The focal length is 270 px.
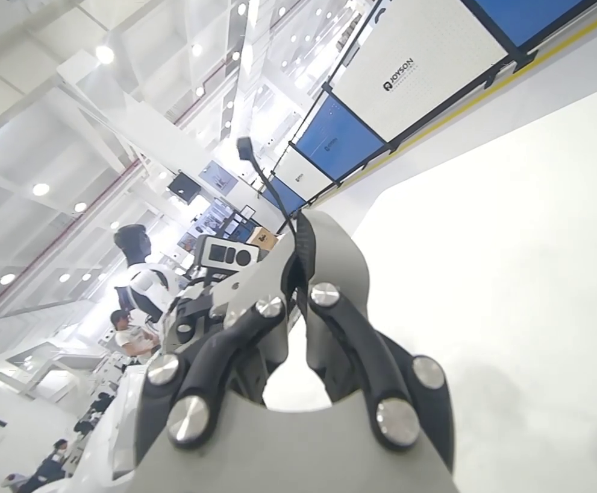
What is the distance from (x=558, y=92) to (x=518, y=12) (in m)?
0.79

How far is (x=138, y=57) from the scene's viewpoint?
4.03 metres

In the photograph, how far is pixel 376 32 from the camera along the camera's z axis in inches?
89.33

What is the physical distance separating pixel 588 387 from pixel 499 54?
267.9 cm

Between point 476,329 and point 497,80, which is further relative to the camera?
point 497,80

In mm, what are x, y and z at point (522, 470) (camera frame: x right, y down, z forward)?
(153, 150, 182)

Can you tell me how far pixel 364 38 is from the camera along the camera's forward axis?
2380 millimetres

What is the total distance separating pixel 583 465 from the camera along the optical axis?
0.16m

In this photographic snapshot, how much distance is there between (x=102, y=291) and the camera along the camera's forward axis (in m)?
6.11

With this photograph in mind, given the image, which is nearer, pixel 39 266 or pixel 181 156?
pixel 181 156

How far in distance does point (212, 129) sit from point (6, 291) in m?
4.64

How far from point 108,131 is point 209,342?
5.67m

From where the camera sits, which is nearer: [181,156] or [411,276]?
[411,276]

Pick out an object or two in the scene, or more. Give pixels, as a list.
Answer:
- black zip tie (265, 177)

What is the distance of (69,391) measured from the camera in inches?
176.23

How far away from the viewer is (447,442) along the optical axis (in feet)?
0.20

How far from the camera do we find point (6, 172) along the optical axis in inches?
153.40

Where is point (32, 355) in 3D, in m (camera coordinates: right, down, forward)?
(-4.418, 1.790, 4.932)
